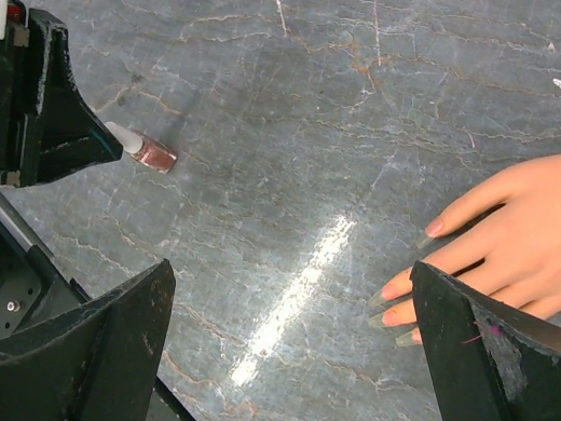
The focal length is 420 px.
Operator: how far is point (477, 134) from point (250, 154) in real life
Robot: about 6.8 in
Operator: For point (477, 134) and point (114, 371), whose distance to the camera is larger?
Robot: point (477, 134)
Operator: Distance of point (410, 151) relative to point (367, 398)?
Robot: about 6.8 in
Operator: what's the real distance point (286, 326) to point (114, 371)
Robot: about 8.6 in
